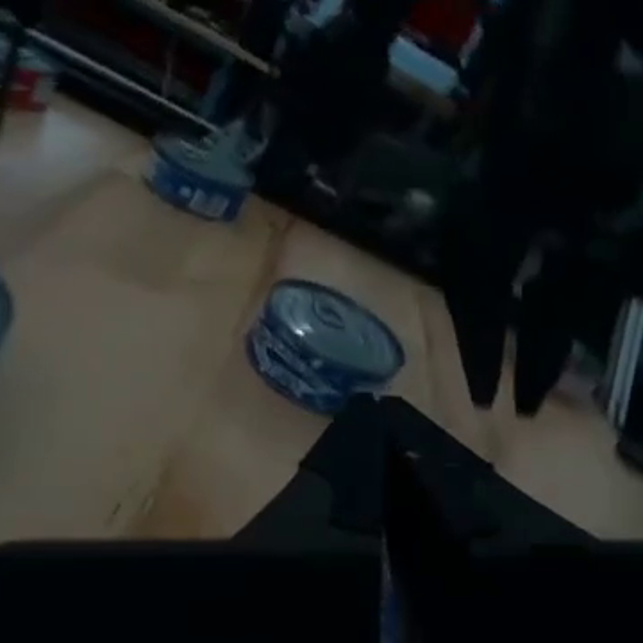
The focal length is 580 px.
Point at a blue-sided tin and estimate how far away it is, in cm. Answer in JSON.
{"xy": [324, 349], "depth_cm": 29.2}
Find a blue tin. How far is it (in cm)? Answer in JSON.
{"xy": [197, 179], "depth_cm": 43.1}
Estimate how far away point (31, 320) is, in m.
0.252
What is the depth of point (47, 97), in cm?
47.2
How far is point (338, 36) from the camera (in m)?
0.508
